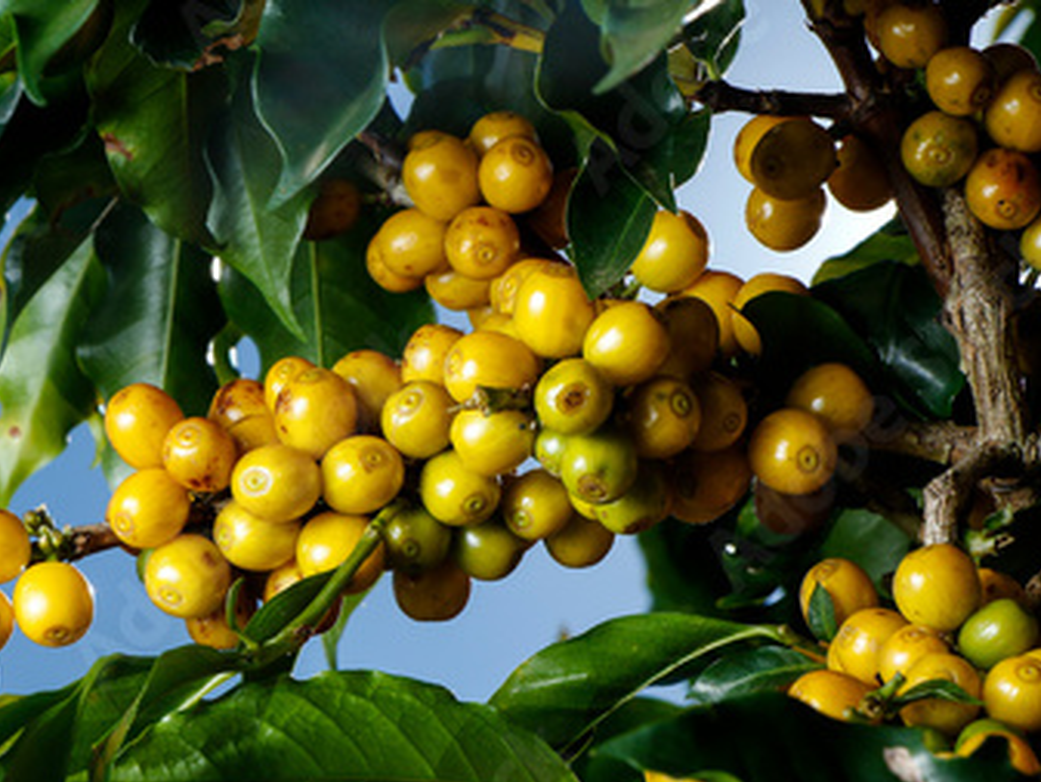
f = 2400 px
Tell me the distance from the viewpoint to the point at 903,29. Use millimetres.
Maybe 451 mm.
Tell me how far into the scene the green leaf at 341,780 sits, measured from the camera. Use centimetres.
Depth: 41.3 cm.
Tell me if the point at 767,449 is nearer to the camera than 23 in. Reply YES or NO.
YES
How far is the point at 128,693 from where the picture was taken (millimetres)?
Approximately 439 mm.
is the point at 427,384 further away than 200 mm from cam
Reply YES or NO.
YES
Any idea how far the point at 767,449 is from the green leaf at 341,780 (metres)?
The distance is about 0.105 m.
